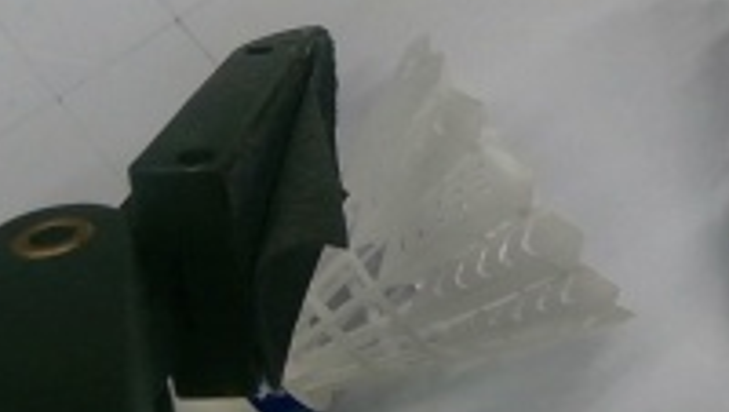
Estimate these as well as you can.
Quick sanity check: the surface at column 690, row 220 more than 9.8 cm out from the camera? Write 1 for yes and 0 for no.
1
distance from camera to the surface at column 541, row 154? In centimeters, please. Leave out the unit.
17.7
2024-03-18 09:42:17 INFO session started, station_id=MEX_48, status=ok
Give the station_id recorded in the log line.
MEX_48
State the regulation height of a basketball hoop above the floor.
10 feet (3.05 m)
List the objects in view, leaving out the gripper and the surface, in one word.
Shuttlecock
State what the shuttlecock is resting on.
A white surface
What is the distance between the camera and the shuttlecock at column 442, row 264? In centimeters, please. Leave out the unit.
12.5
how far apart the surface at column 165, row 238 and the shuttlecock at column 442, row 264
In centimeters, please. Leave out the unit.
5.4
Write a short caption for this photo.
Robot gripper at a white shuttlecock
